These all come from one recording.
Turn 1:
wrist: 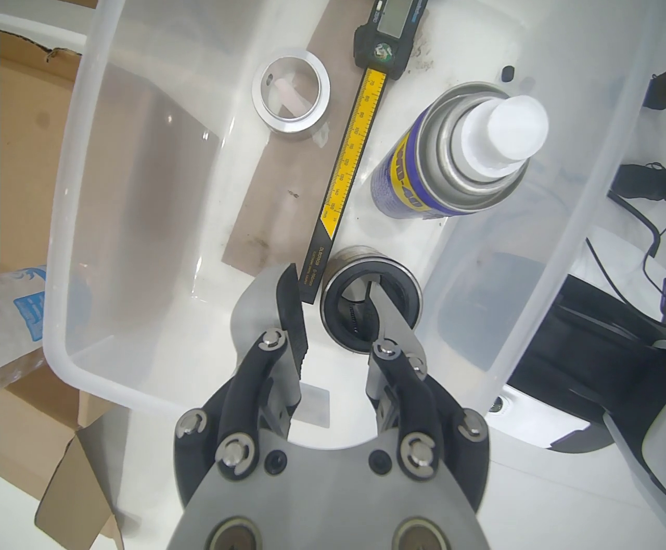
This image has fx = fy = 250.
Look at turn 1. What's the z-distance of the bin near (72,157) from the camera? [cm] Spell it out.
nine centimetres
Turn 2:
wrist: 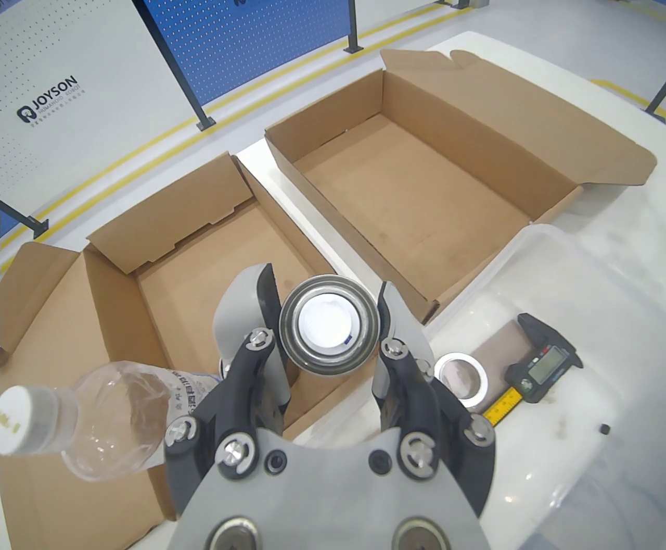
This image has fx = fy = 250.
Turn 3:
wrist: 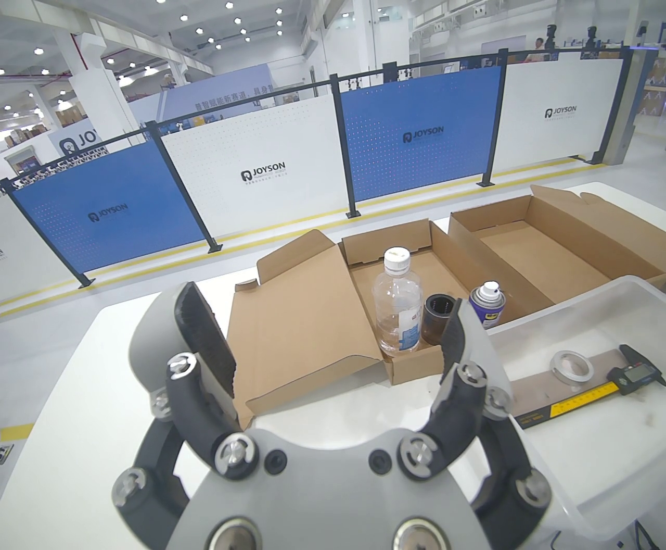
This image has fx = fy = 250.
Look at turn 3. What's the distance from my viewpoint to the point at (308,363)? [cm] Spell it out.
thirty-seven centimetres
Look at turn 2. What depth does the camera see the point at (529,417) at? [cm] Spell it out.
twenty-two centimetres
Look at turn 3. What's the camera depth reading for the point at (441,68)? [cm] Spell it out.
two hundred twelve centimetres
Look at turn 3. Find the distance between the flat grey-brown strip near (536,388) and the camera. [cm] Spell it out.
thirty-two centimetres
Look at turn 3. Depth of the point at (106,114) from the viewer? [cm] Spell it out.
two hundred fifty-six centimetres
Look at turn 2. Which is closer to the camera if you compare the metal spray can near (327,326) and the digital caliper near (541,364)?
the metal spray can
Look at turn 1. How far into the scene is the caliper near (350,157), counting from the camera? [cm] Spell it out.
sixteen centimetres
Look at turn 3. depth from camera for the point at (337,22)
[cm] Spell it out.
two hundred fifty centimetres
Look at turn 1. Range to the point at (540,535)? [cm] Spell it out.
one hundred fourteen centimetres
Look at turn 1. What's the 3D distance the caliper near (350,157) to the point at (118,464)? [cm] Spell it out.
thirty-seven centimetres
